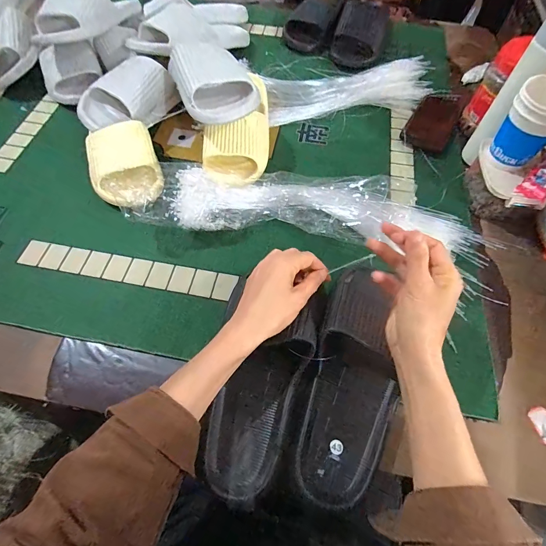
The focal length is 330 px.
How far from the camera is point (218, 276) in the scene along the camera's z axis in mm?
450

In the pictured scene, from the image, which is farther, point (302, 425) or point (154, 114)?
point (154, 114)

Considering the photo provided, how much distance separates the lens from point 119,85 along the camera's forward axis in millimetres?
544

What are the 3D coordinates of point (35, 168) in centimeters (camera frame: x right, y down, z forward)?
(-43.9, -19.4, 60.3)

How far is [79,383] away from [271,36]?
2.762 ft

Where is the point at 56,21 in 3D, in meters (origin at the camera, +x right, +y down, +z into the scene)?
(-0.409, -0.473, 0.615)

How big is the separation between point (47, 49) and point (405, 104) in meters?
0.697

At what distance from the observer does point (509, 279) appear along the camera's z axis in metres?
0.454

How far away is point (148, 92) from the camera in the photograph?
1.748 ft

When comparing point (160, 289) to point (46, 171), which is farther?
point (46, 171)

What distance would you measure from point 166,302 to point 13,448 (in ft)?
0.782

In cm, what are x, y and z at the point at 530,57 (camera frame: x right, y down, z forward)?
(34.2, -28.7, 43.4)

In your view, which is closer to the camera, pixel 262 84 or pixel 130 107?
pixel 130 107

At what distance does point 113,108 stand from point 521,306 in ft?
2.241

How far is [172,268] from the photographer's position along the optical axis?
0.458m

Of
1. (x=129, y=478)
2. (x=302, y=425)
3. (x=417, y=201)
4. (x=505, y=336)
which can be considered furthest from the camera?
(x=417, y=201)

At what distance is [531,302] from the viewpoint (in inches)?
17.11

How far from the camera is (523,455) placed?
35.4 cm

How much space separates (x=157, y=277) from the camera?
452 mm

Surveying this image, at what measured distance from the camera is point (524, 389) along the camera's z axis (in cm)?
38.1

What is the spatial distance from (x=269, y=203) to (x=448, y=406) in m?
0.340

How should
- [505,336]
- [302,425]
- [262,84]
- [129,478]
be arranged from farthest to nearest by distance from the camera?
[262,84], [505,336], [302,425], [129,478]

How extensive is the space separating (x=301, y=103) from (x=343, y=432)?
0.565 m
